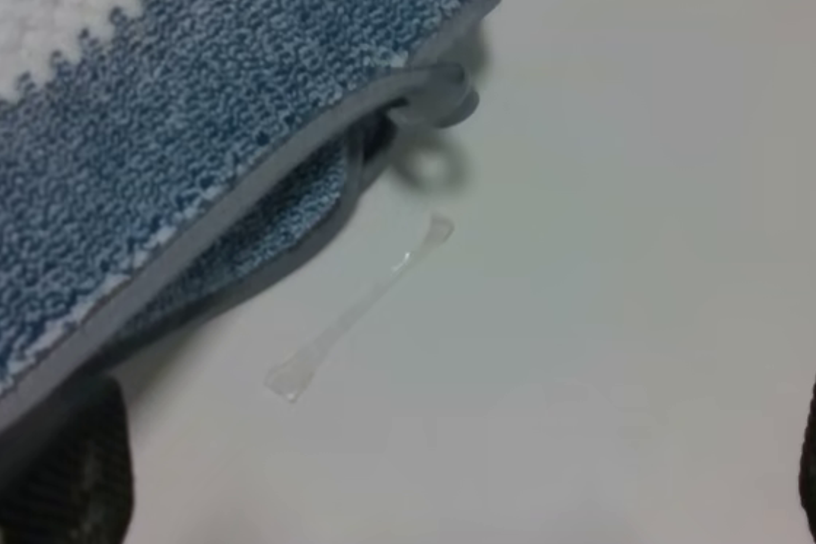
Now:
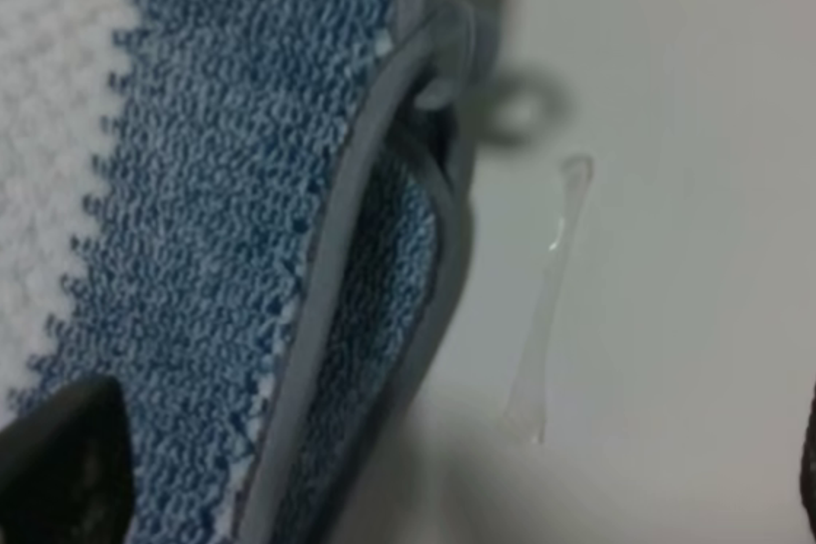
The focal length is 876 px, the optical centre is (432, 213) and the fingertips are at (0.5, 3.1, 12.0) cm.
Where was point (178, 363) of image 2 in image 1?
[107, 175]
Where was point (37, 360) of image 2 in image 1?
out of view
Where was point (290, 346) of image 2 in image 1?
[199, 217]
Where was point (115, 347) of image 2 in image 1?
[65, 131]
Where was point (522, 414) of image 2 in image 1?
[293, 373]
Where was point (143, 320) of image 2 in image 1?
[98, 125]
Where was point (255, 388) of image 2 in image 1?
[156, 230]
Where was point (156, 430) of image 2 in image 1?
[70, 213]
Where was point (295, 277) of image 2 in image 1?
[234, 172]
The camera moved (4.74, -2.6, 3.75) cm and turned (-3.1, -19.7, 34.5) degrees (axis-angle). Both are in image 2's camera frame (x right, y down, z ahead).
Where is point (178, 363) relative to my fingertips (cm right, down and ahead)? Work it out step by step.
In image 1: (107, 175)
Lens distortion: small
Without the rotation = (107, 175) rotated by (3.1, 19.7, -34.5) degrees = (425, 227)
Disparity in x = 425 - 178 = 247 px
Pixels from centre = 425 - 432 = -7 px
Depth = (focal length * move right - pixels from centre * move ahead) / disparity = (876 * 4.74 - (-7) * 3.75) / 247 = (4152.24 - (-26.25)) / 247 = 4178.49 / 247 = 16.9 cm
Right of the camera = (x - centre x) * depth / focal length = (178 - 432) * 16.9 / 876 = -4.9 cm
Down from the camera = (y - centre y) * depth / focal length = (363 - 213) * 16.9 / 876 = 2.9 cm
Offset = (right, down, depth) - fingertips = (-4.9, 2.9, 16.9) - (0.5, 3.1, 12.0) = (-5.4, -0.2, 4.9) cm
Is that point where the fingertips would close? no
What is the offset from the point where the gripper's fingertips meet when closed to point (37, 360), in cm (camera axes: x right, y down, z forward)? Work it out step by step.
In image 1: out of view, so can't triangulate
Depth ~ 16.9 cm
Right of the camera = (x - centre x) * depth / focal length = (37 - 432) * 16.9 / 876 = -7.6 cm
Down from the camera = (y - centre y) * depth / focal length = (360 - 213) * 16.9 / 876 = 2.8 cm
Offset = (right, down, depth) - fingertips = (-7.6, 2.8, 16.9) - (0.5, 3.1, 12.0) = (-8.1, -0.3, 4.9) cm
Is that point where the fingertips would close? no
